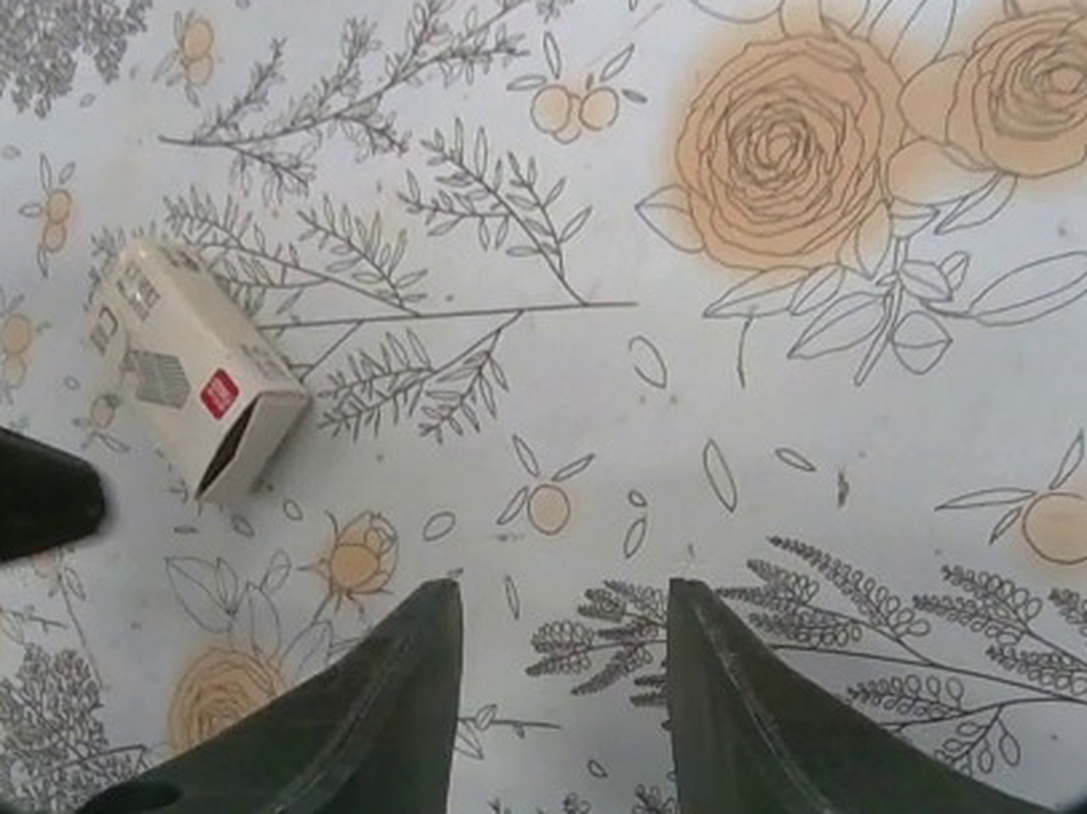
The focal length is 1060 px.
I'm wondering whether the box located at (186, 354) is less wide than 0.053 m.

Yes.

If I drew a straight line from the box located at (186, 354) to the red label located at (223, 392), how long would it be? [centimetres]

1.4 cm.

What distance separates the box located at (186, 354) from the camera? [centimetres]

22.3 cm.

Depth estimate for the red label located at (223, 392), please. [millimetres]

217 mm.

